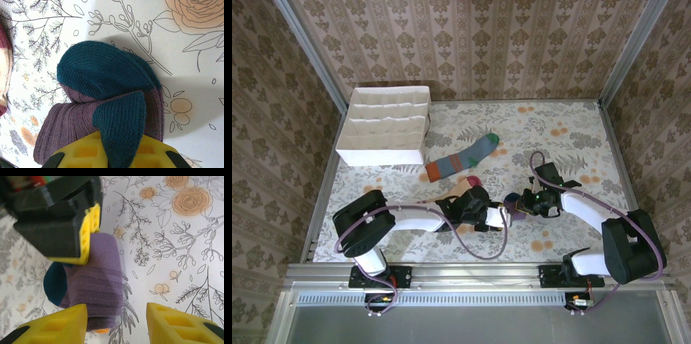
<question>The purple sock at x=102, y=281 closer than 2 centimeters to the fingertips?</question>
<answer>no</answer>
